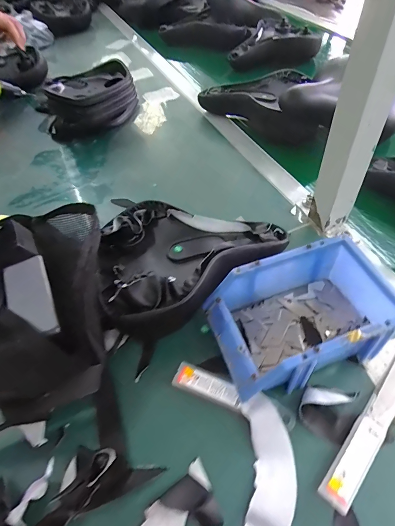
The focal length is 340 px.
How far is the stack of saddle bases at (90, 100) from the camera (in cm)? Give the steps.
Edges: (44, 108), (133, 79)
Actual size ≈ 20.2 cm
Size in pixels = √((133 − 44)² + (108 − 79)²) = 94 px
Distance = focal length × actual size / size in pixels = 340 × 20.2 / 94 = 73.1 cm
